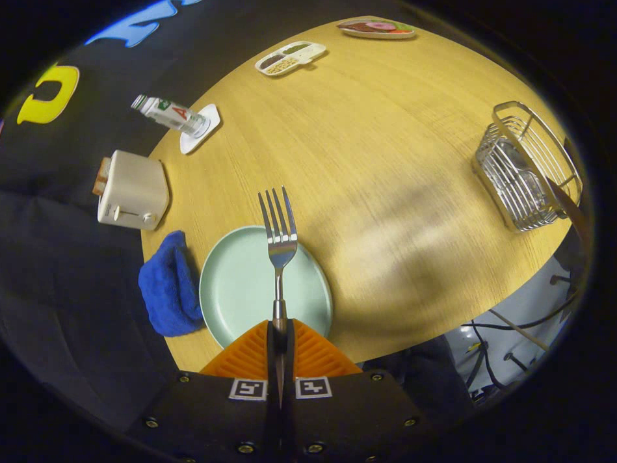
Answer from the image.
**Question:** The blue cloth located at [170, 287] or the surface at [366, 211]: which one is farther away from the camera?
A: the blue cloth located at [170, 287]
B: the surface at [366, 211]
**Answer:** A

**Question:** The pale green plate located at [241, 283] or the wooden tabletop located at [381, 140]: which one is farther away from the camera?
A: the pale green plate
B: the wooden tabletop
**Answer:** A

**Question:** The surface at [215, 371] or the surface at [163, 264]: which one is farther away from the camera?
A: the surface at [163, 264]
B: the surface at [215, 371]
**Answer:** A

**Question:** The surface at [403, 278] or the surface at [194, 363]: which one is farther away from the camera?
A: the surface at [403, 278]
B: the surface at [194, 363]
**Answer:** B

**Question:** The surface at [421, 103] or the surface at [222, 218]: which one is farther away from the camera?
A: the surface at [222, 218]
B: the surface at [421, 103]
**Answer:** A

